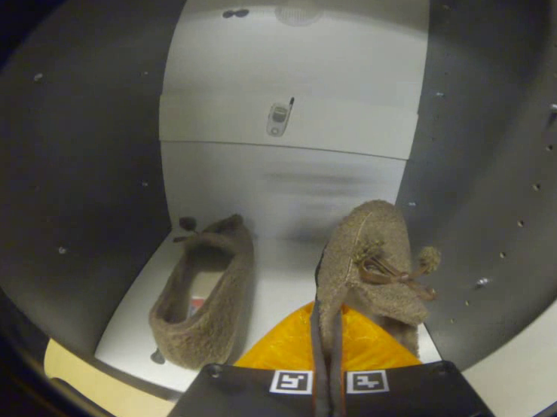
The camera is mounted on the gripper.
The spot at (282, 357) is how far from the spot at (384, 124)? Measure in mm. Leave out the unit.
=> 303
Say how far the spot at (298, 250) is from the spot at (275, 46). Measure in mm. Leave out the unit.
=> 315
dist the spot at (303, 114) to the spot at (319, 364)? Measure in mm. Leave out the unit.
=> 287
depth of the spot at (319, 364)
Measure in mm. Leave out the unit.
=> 75
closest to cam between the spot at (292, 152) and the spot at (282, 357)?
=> spot at (282, 357)
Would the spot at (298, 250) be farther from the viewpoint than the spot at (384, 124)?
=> Yes.
